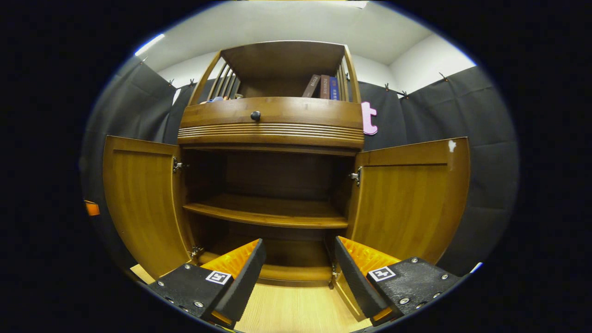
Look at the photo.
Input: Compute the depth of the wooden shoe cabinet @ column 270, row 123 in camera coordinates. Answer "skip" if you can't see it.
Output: 36.5 centimeters
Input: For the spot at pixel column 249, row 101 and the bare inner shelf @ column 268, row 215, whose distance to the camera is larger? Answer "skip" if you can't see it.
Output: the bare inner shelf @ column 268, row 215
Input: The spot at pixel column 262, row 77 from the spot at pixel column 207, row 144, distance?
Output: 69.9 centimeters
